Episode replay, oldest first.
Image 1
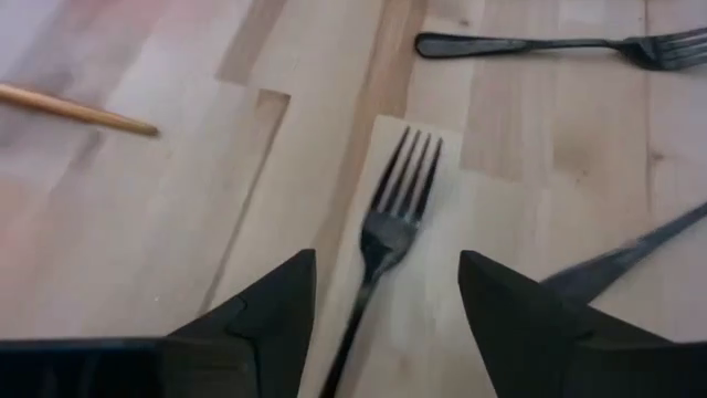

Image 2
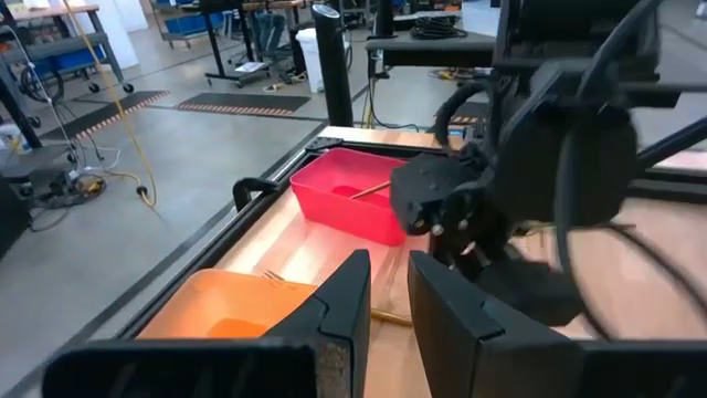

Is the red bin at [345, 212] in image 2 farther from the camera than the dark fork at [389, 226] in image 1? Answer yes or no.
Yes
